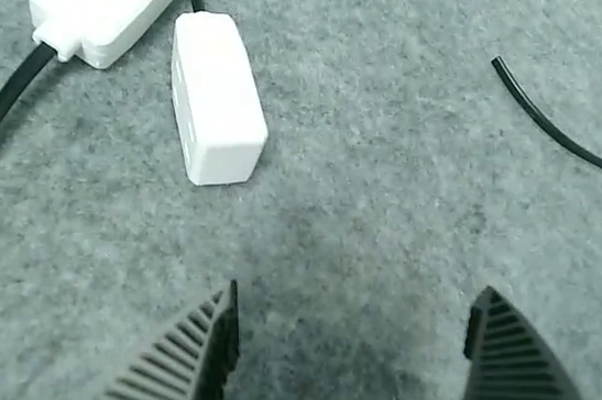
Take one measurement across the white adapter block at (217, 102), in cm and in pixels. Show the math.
True size ≈ 5.5 cm
Opposite edges: (199, 11), (233, 183)
Apparent size = √((233 − 199)² + (183 − 11)²) = 175 px
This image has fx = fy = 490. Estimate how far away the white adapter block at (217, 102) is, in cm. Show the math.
Distance from the camera = focal length × true size / apparent size = 490 × 5.5 / 175 = 15.4 cm
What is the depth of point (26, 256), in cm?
14.0
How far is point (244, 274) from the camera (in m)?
0.164
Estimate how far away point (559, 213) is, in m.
0.239
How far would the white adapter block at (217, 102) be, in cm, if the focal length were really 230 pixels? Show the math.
Distance from the camera = focal length × true size / apparent size = 230 × 5.5 / 175 = 7.2 cm
